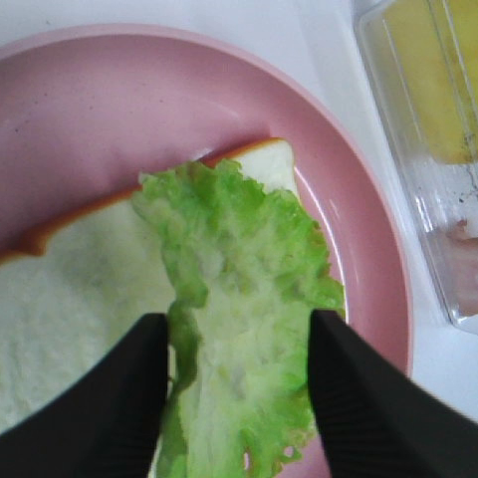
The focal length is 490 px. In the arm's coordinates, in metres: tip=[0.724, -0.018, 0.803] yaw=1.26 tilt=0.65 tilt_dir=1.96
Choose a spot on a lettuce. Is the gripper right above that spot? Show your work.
Lettuce: pixel (245, 253)
Spot straight below the gripper: (163, 318)
Gap right in the image ≈ 0.030 m
Gap up in the image ≈ 0.021 m
Image right, in the arm's axes = (cos(yaw), sin(yaw)) = (cos(1.26), sin(1.26)) = (0.306, 0.952)
Image up, in the arm's axes = (-sin(yaw), cos(yaw)) = (-0.952, 0.306)
Move = gap right × image right + gap up × image up = 0.030 × (0.306, 0.952) + 0.021 × (-0.952, 0.306) = (-0.011, 0.035) m
Target = tip + move = (0.724, -0.018) + (-0.011, 0.035) = (0.713, 0.017) m
Distance to move = √((-0.011)² + 0.035²) = 0.037 m
Lined up (within 0.02 m)? 0.037 ≥ 0.02, so no
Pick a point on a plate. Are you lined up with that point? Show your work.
Plate: pixel (42, 126)
Spot straight below the gripper: (163, 318)
Gap right in the image ≈ -0.035 m
Gap up in the image ≈ 0.061 m
Image right, in the arm's axes = (cos(yaw), sin(yaw)) = (cos(1.26), sin(1.26)) = (0.306, 0.952)
Image up, in the arm's axes = (-sin(yaw), cos(yaw)) = (-0.952, 0.306)
Move = gap right × image right + gap up × image up = -0.035 × (0.306, 0.952) + 0.061 × (-0.952, 0.306) = (-0.069, -0.015) m
Target = tip + move = (0.724, -0.018) + (-0.069, -0.015) = (0.655, -0.033) m
Distance to move = √((-0.069)² + (-0.015)²) = 0.071 m
Lined up (within 0.02 m)? 0.071 ≥ 0.02, so no
